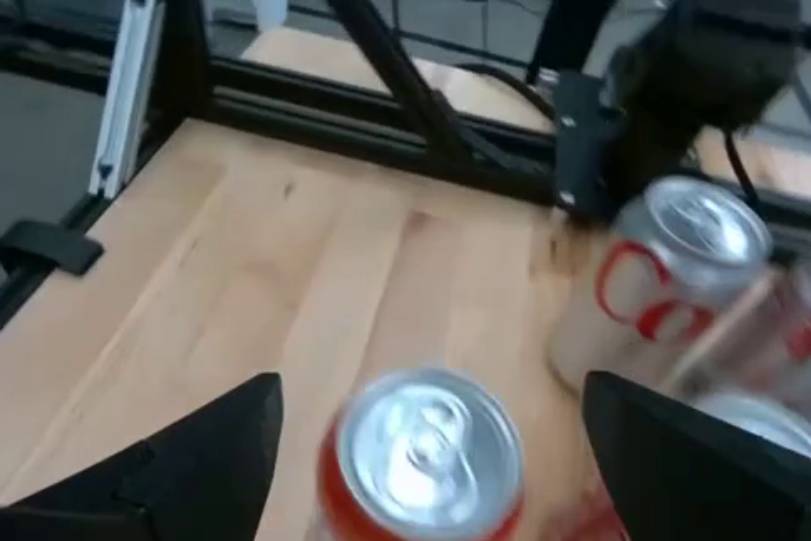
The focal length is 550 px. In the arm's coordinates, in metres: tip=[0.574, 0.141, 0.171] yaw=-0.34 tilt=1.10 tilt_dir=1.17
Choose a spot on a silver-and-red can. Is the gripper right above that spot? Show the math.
Silver-and-red can: pixel (419, 459)
Spot straight below the gripper: (403, 493)
Offset right in the image ≈ 0.005 m
Offset up in the image ≈ 0.009 m
Image right, in the arm's axes = (cos(yaw), sin(yaw)) = (cos(-0.34), sin(-0.34)) = (0.943, -0.333)
Image up, in the arm's axes = (-sin(yaw), cos(yaw)) = (0.333, 0.943)
Move = offset right × image right + offset up × image up = 0.005 × (0.943, -0.333) + 0.009 × (0.333, 0.943) = (0.008, 0.007) m
Goal = tip + move = (0.574, 0.141) + (0.008, 0.007) = (0.582, 0.148) m
Distance to move = √(0.008² + 0.007²) = 0.011 m
Lined up (within 0.02 m)? 0.011 < 0.02, so yes
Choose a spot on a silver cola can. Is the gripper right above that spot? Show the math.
Silver cola can: pixel (681, 260)
Spot straight below the gripper: (403, 493)
Offset right in the image ≈ 0.124 m
Offset up in the image ≈ 0.111 m
Image right, in the arm's axes = (cos(yaw), sin(yaw)) = (cos(-0.34), sin(-0.34)) = (0.943, -0.333)
Image up, in the arm's axes = (-sin(yaw), cos(yaw)) = (0.333, 0.943)
Move = offset right × image right + offset up × image up = 0.124 × (0.943, -0.333) + 0.111 × (0.333, 0.943) = (0.154, 0.063) m
Goal = tip + move = (0.574, 0.141) + (0.154, 0.063) = (0.728, 0.204) m
Distance to move = √(0.154² + 0.063²) = 0.166 m
Lined up (within 0.02 m)? 0.166 ≥ 0.02, so no
